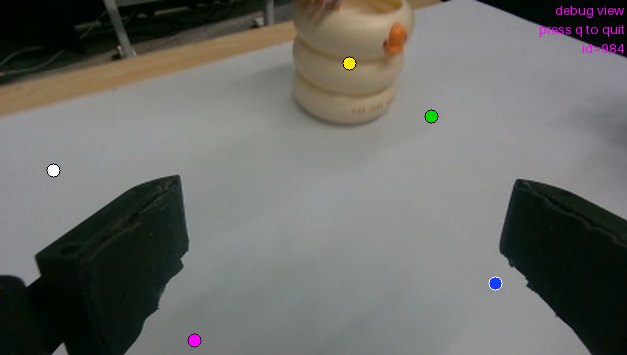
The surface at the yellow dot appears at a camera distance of 10.2 inches.
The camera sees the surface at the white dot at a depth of 9.7 inches.
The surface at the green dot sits 12.9 inches from the camera.
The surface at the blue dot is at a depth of 8.1 inches.
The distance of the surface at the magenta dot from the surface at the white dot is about 7.2 inches.
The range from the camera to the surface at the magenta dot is 6.8 inches.
